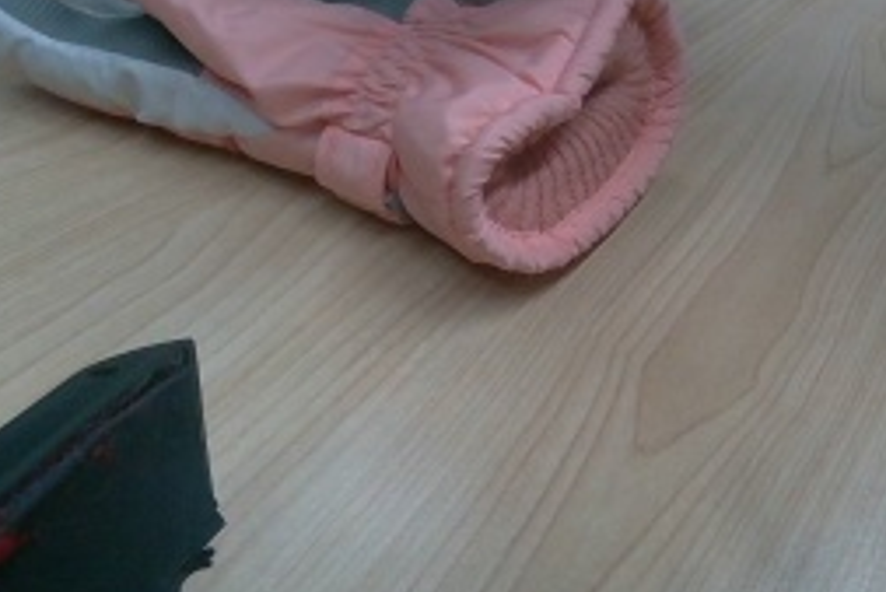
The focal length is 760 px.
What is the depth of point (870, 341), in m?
0.179
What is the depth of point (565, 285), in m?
0.188
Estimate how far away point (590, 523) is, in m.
0.143
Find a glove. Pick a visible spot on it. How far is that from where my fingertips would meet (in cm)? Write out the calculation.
Where the fingertips would meet: at (558, 401), depth ≈ 11.4 cm
Glove: at (481, 117), depth ≈ 16.0 cm
Ahead = object depth - fingertip depth = 16.0 - 11.4 = 4.6 cm
Right of the fingertips ≈ -1.2 cm
Down from the fingertips ≈ -5.7 cm
Distance = √(ahead² + right² + down²) = √(4.6² + (-1.2)² + (-5.7)²) = 7.4 cm
